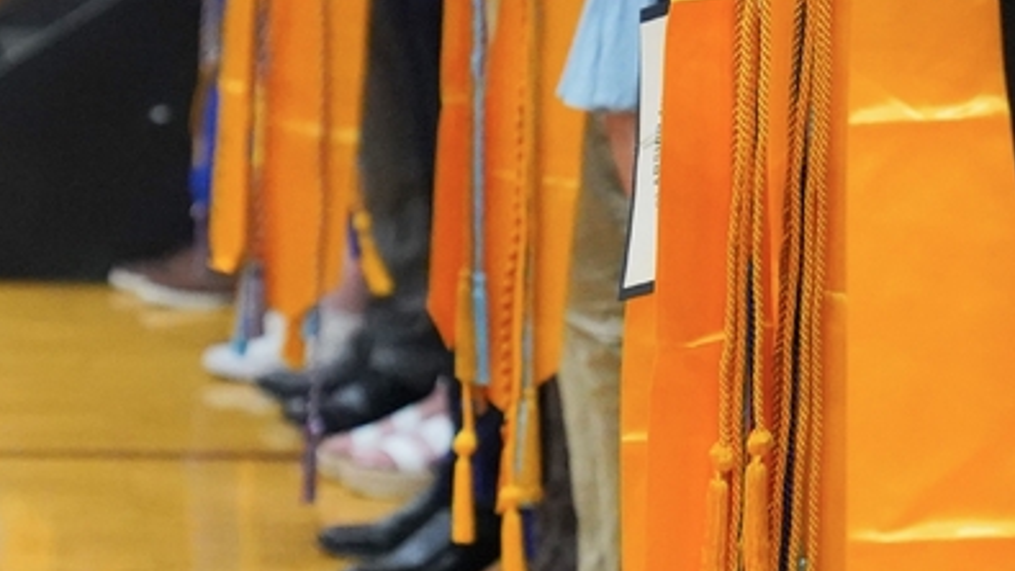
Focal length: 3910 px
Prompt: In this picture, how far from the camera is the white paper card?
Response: 3.89 metres

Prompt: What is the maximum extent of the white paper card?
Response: 0.29 metres

